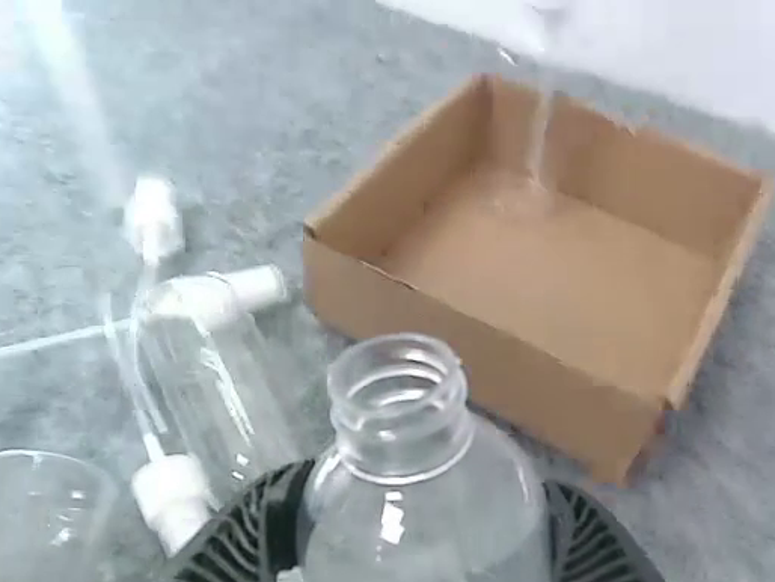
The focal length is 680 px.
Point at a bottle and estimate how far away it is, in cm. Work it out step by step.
Pixel: (425, 554)
Opposite edges: (299, 528), (546, 528)
Apparent span = 546 − 299 = 247 px
Physical span ≈ 4.2 cm
Depth = focal length × physical span ÷ apparent span = 680 × 4.2 ÷ 247 = 11.6 cm
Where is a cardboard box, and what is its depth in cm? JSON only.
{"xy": [579, 302], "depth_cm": 36.8}
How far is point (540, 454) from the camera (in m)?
0.312
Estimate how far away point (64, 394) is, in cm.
29.7
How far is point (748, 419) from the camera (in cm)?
33.8
